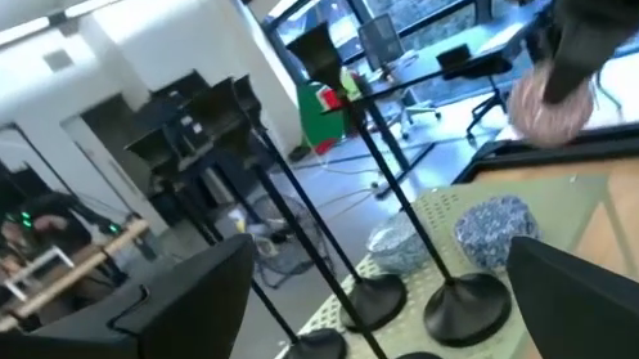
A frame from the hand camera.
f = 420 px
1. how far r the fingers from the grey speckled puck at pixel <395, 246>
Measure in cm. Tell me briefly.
approx 29.2 centimetres
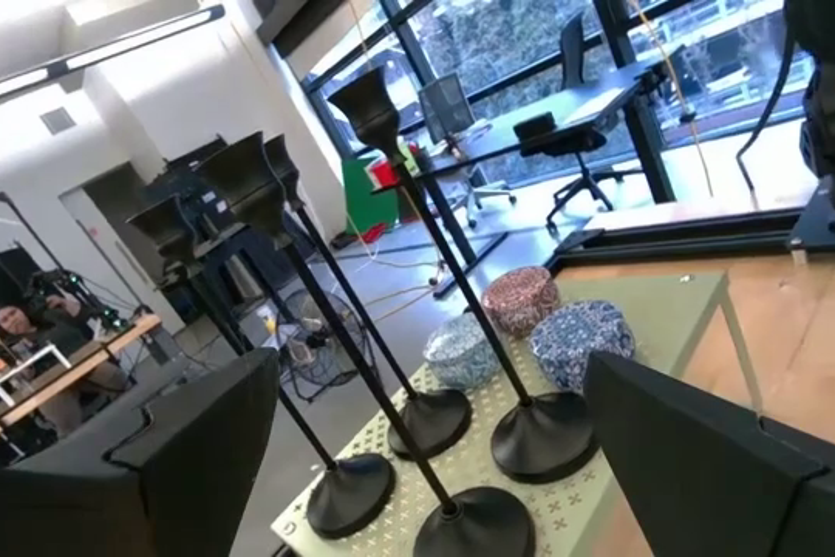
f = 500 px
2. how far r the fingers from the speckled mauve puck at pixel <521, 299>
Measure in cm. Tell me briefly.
approx 31.6 centimetres
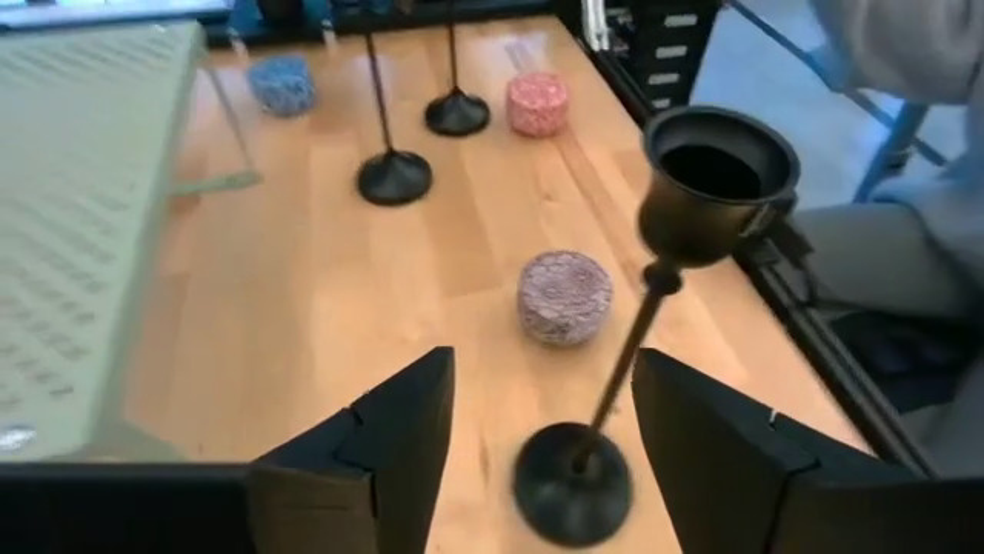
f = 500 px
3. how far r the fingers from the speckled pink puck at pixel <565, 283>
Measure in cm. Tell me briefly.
approx 22.9 centimetres
